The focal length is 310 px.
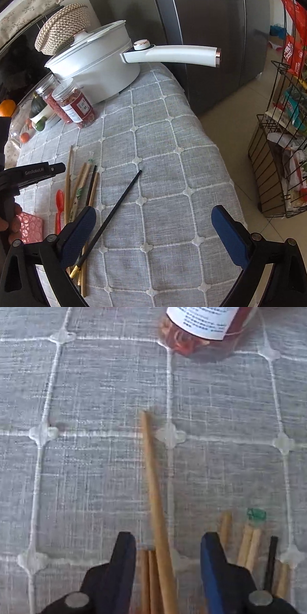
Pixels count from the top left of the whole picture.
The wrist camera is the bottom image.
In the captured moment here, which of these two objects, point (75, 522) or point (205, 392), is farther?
point (205, 392)

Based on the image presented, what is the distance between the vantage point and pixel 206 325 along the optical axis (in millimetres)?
162

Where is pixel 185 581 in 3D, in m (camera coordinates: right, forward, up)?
(0.016, 0.151, -0.063)

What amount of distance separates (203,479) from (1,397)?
133 millimetres

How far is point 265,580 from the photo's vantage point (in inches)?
6.08

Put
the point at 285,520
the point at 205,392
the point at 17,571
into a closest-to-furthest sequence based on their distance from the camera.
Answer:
the point at 17,571
the point at 285,520
the point at 205,392

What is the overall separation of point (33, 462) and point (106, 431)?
45 millimetres

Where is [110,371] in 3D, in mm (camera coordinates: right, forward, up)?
(-27, 185, 56)

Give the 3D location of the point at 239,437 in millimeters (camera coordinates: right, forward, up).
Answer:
(52, 180, 15)

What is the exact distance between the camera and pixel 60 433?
168 millimetres

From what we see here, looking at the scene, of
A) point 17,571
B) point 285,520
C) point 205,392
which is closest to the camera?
point 17,571

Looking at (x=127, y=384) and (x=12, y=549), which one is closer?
(x=12, y=549)

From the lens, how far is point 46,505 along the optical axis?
0.510 ft

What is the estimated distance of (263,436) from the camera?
182 mm

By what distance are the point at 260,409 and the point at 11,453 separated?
15.6 cm

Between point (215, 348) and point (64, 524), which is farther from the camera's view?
point (215, 348)

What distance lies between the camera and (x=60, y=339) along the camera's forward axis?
189 mm

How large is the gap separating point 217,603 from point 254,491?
0.328ft

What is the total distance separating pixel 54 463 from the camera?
0.16 m

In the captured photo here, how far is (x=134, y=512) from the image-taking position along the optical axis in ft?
0.52

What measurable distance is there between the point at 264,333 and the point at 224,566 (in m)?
0.18

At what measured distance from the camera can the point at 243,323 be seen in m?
0.16

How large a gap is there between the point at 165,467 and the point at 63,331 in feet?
0.39
